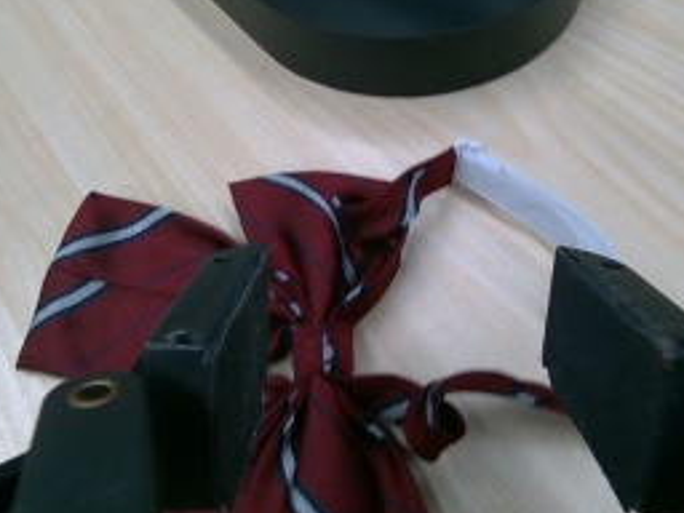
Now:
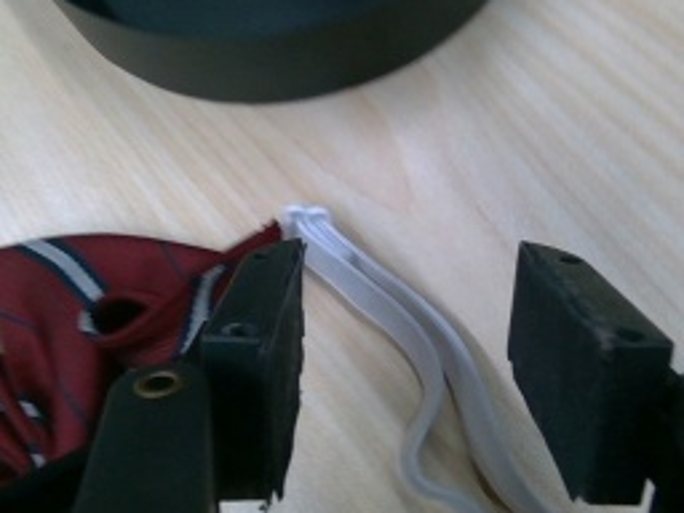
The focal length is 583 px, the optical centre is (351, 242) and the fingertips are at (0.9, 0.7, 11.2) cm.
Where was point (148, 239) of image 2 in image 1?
[347, 175]
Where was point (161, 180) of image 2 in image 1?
[346, 145]
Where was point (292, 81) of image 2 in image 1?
[442, 75]
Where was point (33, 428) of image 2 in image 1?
[288, 289]
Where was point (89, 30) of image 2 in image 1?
[285, 48]
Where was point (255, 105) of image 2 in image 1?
[410, 98]
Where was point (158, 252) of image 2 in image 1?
[356, 182]
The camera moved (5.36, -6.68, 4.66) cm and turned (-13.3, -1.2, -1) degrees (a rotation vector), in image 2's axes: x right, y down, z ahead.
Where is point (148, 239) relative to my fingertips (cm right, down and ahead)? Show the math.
Same point in image 1: (347, 175)
Lens distortion: small
Without the rotation = (347, 175) rotated by (13.3, 1.2, 1) degrees = (362, 31)
Shift in x = 362 − 148 = 214 px
Pixels from centre = 362 − 351 = 11 px
Depth = (focal length × move right − pixels from centre × move ahead) ÷ shift = (583 × 5.36 − 11 × 4.66) ÷ 214 = (3124.88 − 51.26) ÷ 214 = 3073.62 ÷ 214 = 14.4 cm
Right of the camera = (x − centre x) × depth ÷ focal length = (148 − 351) × 14.4 ÷ 583 = -5.0 cm
Down from the camera = (y − centre y) × depth ÷ focal length = (239 − 242) × 14.4 ÷ 583 = -0.1 cm
From the fingertips = (right, down, depth) − fingertips = (-5.0, -0.1, 14.4) − (0.9, 0.7, 11.2) = (-5.9, -0.8, 3.2) cm
Between the fingers? no
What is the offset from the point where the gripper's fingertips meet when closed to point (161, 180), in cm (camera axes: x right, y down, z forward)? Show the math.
Same point in image 1: (346, 145)
Lens distortion: small
Without the rotation = (346, 145) rotated by (13.3, 1.2, 1) degrees = (361, -2)
Shift in x = 361 − 161 = 200 px
Pixels from centre = 361 − 351 = 10 px
Depth = (focal length × move right − pixels from centre × move ahead) ÷ shift = (583 × 5.36 − 10 × 4.66) ÷ 200 = (3124.88 − 46.6) ÷ 200 = 3078.28 ÷ 200 = 15.4 cm
Right of the camera = (x − centre x) × depth ÷ focal length = (161 − 351) × 15.4 ÷ 583 = -5.0 cm
Down from the camera = (y − centre y) × depth ÷ focal length = (180 − 242) × 15.4 ÷ 583 = -1.6 cm
From the fingertips = (right, down, depth) − fingertips = (-5.0, -1.6, 15.4) − (0.9, 0.7, 11.2) = (-5.9, -2.3, 4.2) cm
Between the fingers? no
